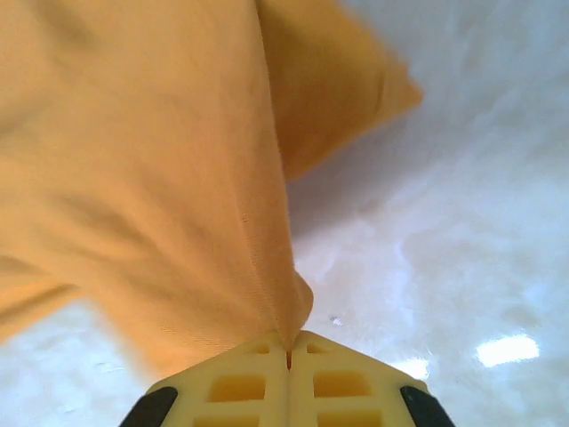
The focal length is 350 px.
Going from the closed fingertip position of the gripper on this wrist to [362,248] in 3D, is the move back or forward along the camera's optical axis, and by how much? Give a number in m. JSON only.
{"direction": "forward", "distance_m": 0.076}

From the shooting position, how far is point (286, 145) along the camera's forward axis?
0.558 feet

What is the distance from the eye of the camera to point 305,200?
175mm

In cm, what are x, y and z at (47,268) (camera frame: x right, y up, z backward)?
(-14.6, -3.1, -21.3)

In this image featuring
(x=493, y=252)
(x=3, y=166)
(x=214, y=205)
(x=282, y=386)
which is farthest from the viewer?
(x=3, y=166)

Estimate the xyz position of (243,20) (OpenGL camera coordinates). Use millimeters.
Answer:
(-20, 93, -164)

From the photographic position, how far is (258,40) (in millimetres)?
163

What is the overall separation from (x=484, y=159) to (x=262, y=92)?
0.341 feet

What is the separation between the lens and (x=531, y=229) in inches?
5.83

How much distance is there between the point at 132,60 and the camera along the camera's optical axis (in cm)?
18.6

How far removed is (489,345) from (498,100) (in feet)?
0.355

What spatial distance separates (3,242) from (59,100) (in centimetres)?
9.6

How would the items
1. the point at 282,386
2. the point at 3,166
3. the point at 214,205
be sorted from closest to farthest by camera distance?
the point at 282,386
the point at 214,205
the point at 3,166

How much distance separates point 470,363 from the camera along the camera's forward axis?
16.0 cm

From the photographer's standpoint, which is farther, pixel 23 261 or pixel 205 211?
pixel 23 261

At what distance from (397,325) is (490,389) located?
49mm

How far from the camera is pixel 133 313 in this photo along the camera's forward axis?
0.204 meters

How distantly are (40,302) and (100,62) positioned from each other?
0.155 meters

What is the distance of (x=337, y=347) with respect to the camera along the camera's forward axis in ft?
0.264

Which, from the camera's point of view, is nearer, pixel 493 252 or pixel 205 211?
pixel 493 252

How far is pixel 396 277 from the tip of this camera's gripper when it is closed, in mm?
90

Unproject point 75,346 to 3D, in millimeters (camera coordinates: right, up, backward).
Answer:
(-138, -85, -228)

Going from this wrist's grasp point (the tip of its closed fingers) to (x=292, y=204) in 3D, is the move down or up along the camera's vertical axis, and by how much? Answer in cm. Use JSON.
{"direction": "up", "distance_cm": 4.2}

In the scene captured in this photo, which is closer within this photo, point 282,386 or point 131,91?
point 282,386

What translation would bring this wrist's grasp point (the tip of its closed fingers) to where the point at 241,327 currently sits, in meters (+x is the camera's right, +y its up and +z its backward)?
(-0.024, -0.025, -0.097)

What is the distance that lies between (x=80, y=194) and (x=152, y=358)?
10.7 centimetres

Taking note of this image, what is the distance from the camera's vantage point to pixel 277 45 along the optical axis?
163 mm
